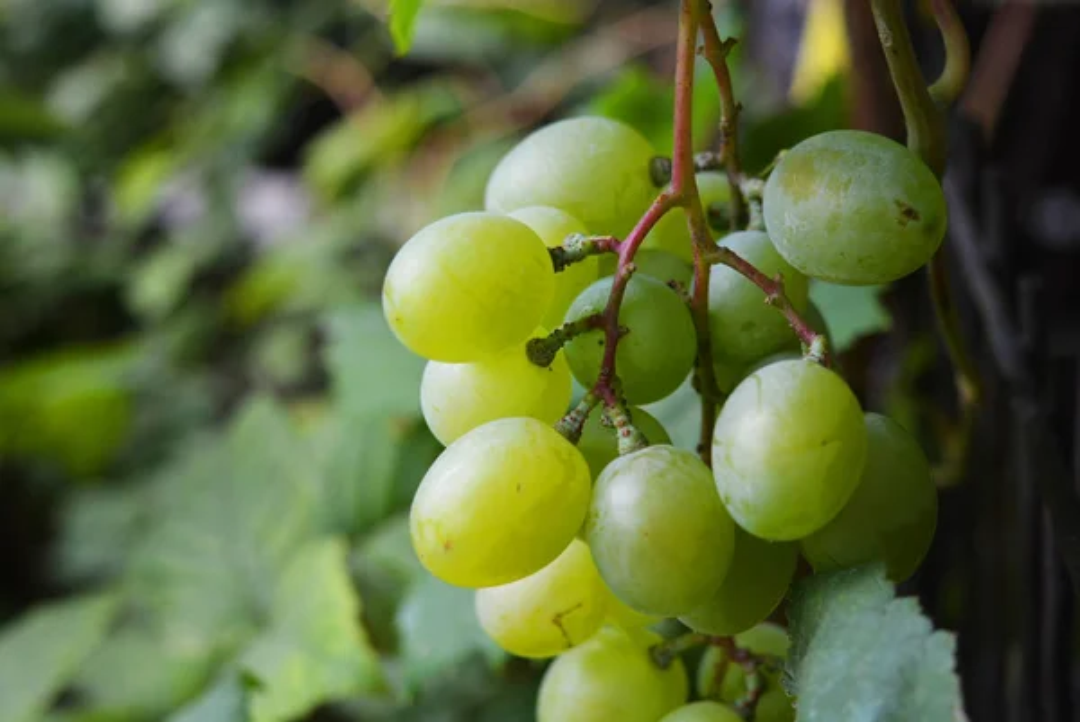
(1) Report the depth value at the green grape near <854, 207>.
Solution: 16.7 centimetres
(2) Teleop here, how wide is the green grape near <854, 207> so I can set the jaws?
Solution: 1.7 centimetres
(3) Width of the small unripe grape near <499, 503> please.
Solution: 1.7 centimetres
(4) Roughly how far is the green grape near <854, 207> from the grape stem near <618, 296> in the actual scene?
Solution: 2.8 centimetres
